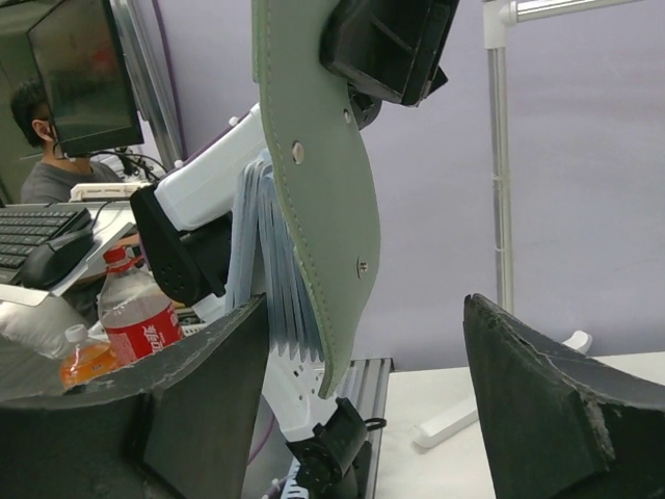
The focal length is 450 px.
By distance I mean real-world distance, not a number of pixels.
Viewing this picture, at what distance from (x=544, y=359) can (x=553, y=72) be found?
65.6 centimetres

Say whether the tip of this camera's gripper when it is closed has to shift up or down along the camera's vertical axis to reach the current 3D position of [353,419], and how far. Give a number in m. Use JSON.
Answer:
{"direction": "down", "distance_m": 0.188}

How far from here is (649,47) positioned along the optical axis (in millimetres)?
577

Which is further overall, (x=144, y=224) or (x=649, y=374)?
(x=649, y=374)

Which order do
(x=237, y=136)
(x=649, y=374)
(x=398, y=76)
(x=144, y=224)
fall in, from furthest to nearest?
1. (x=649, y=374)
2. (x=144, y=224)
3. (x=237, y=136)
4. (x=398, y=76)

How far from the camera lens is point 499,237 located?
59.0 centimetres

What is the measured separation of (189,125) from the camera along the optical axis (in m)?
0.759

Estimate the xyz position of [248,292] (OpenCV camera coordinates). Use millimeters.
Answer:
(-26, 14, 144)

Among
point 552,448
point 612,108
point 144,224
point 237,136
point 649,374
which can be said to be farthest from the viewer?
point 649,374

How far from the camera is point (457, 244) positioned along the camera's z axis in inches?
29.26

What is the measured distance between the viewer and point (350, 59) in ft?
0.548

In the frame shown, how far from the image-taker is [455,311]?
2.590ft

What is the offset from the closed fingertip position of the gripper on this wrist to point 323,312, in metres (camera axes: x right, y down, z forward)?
(-0.014, 0.002, -0.009)

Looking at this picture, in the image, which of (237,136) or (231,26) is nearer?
(237,136)

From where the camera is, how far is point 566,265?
717 mm

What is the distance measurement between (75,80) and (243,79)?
239mm

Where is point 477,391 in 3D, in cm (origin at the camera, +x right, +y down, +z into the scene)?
(4.2, 4.1, 12.7)

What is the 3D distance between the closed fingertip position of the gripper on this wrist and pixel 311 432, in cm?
39.8

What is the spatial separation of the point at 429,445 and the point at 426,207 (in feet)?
1.194

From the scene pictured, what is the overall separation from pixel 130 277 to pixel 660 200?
82.7 cm

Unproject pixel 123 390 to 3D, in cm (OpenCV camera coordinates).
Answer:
(-3.3, 2.3, 7.5)

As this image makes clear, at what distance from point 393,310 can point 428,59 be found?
25.07 inches

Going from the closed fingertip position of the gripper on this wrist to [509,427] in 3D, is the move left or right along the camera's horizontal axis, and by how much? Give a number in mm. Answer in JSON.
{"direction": "right", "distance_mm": 29}

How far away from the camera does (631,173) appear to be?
0.642 metres

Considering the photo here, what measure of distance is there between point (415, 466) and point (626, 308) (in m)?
0.447

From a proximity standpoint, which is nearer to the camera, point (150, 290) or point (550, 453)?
point (550, 453)

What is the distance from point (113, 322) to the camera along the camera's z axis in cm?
70.4
